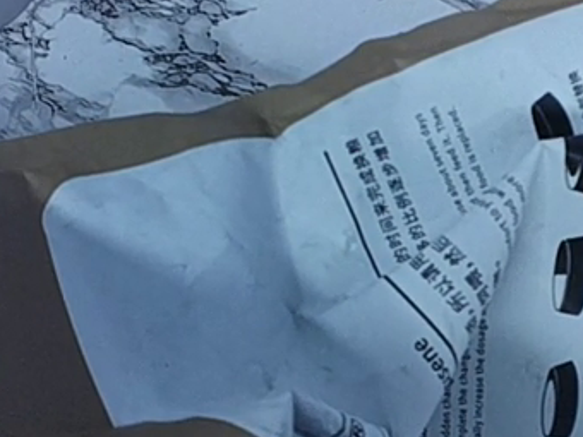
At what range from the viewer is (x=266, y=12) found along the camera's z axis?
0.949ft

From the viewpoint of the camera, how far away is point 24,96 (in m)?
0.273

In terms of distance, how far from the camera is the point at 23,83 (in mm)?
275

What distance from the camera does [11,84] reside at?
27.4cm

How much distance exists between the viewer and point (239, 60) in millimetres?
281

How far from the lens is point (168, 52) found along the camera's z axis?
28.1cm

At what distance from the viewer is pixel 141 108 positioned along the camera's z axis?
0.272 metres

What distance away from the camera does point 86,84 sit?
0.275 meters

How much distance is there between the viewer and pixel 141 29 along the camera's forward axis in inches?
11.21
